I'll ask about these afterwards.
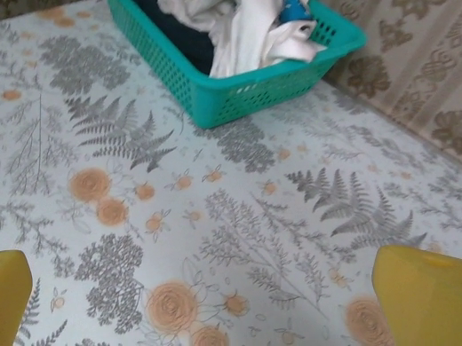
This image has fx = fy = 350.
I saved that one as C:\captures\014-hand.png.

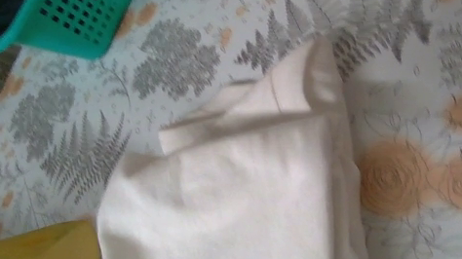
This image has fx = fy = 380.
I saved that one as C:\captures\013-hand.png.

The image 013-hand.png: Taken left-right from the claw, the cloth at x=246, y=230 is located 1.7 cm to the left.
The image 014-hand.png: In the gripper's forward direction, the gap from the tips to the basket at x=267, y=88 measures 32.2 cm.
